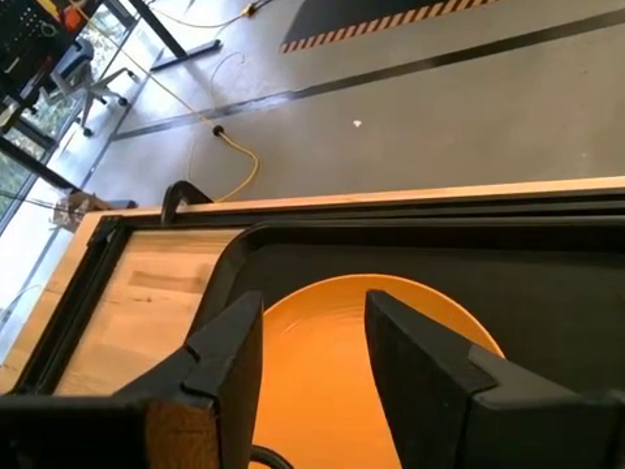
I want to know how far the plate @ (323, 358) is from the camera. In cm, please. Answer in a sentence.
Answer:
From the lens, the plate @ (323, 358) is about 40.1 cm away.
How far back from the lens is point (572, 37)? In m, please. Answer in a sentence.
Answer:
Seen from the camera, point (572, 37) lies at a depth of 1.553 m.
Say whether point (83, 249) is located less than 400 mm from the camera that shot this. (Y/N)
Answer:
N.
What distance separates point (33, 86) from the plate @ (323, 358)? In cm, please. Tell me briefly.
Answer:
Straight-line distance, point (33, 86) to the plate @ (323, 358): 227.0 cm.
